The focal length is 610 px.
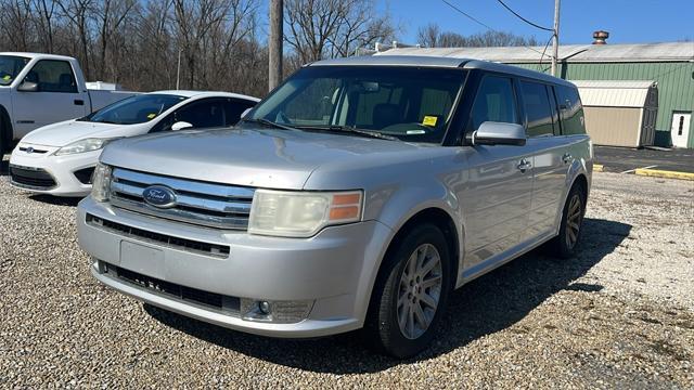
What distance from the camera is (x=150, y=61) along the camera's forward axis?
1821 inches

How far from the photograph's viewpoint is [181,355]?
11.2ft

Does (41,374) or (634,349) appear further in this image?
(634,349)

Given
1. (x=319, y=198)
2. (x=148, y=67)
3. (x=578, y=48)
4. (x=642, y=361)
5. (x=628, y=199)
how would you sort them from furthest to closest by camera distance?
(x=148, y=67) > (x=578, y=48) > (x=628, y=199) > (x=642, y=361) > (x=319, y=198)

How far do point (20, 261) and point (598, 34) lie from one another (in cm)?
3947

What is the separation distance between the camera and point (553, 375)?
345 cm

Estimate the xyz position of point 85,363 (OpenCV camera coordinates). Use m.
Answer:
(-1.41, 0.90, 3.27)

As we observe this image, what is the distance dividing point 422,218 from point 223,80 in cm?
4446

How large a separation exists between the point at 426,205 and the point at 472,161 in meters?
0.70

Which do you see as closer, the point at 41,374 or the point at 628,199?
the point at 41,374

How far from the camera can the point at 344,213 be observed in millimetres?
3002

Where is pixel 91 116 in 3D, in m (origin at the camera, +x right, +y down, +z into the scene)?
(-3.59, -1.11, 8.59)

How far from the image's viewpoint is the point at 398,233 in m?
3.34

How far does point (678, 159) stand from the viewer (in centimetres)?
2256

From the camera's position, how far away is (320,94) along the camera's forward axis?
4586 mm

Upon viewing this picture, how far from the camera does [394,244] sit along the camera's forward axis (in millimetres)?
3318

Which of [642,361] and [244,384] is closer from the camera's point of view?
[244,384]

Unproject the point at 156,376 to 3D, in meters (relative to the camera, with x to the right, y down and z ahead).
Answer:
(-0.99, 0.95, 3.18)

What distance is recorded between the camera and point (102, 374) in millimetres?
3168

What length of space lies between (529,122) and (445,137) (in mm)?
1503

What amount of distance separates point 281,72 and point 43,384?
9.71 metres

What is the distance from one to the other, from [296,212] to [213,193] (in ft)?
1.43

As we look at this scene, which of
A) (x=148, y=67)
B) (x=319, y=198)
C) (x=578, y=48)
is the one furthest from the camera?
(x=148, y=67)
